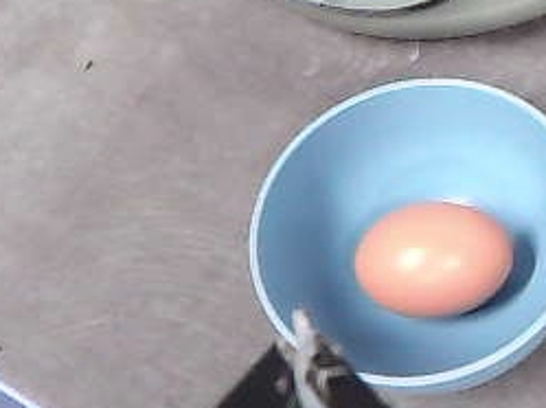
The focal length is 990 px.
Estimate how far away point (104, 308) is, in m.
0.432
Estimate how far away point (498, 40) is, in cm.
44.2
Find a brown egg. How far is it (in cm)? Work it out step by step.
Location: (430, 259)
Endpoints: (356, 259), (514, 259)
Size in pixels = 514 - 356 = 158 px
Real size ≈ 5.8 cm
Depth = focal length × real size / size in pixels = 990 × 5.8 / 158 = 36.3 cm
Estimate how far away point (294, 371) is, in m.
0.117
